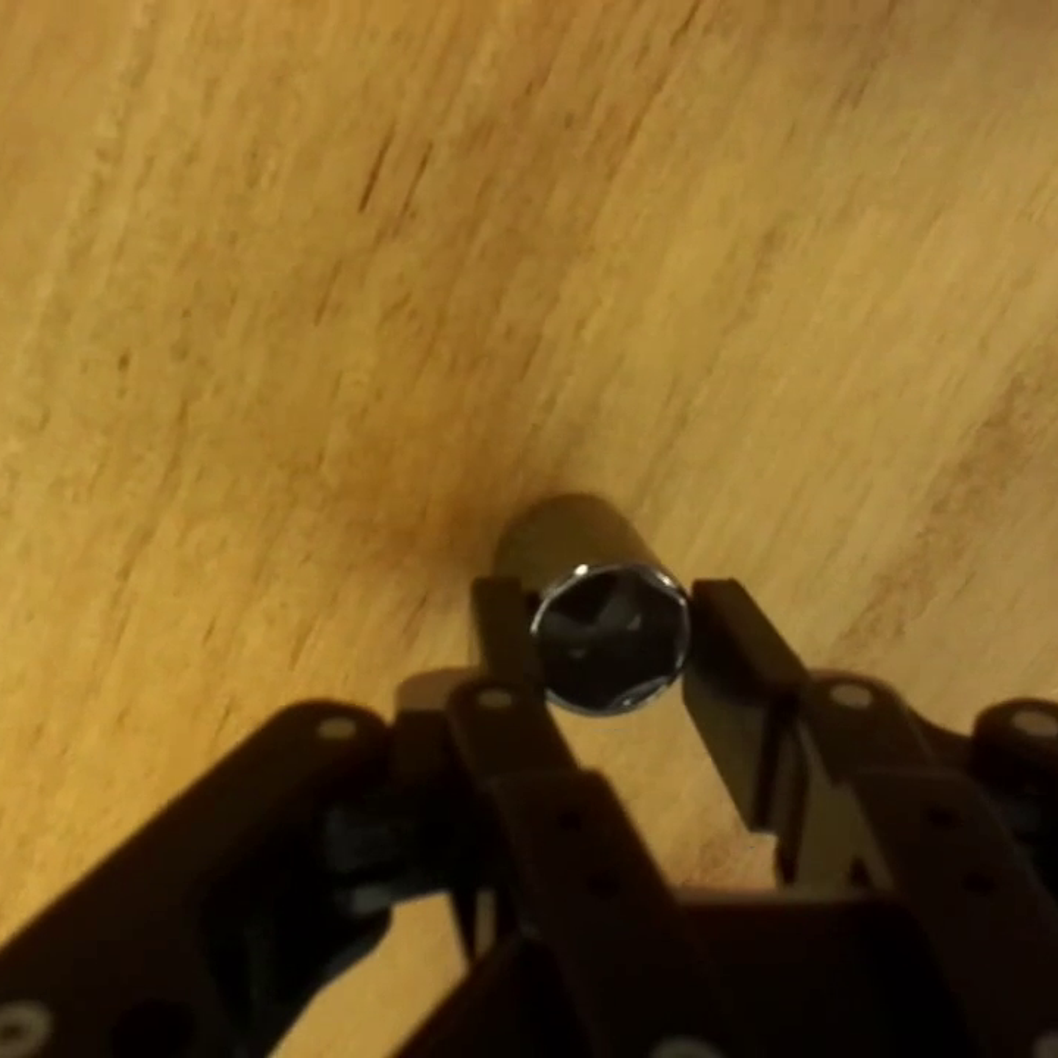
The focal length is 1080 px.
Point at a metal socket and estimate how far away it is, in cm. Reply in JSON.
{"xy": [584, 550], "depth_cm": 16.3}
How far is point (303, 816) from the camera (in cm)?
10.4
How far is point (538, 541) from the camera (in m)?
0.17
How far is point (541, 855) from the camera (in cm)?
9.1
